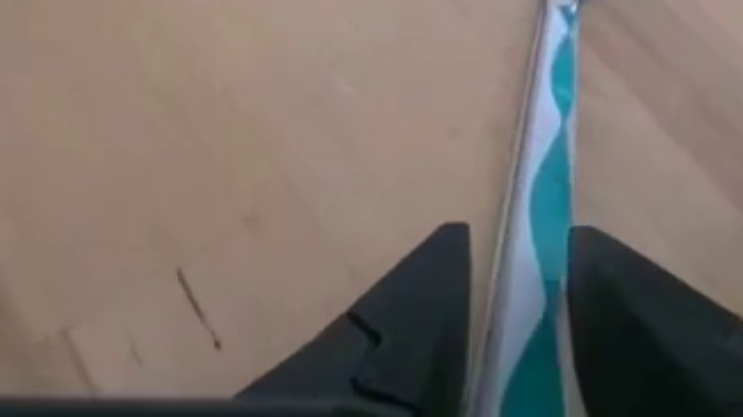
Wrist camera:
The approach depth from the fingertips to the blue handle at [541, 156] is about 2 centimetres.
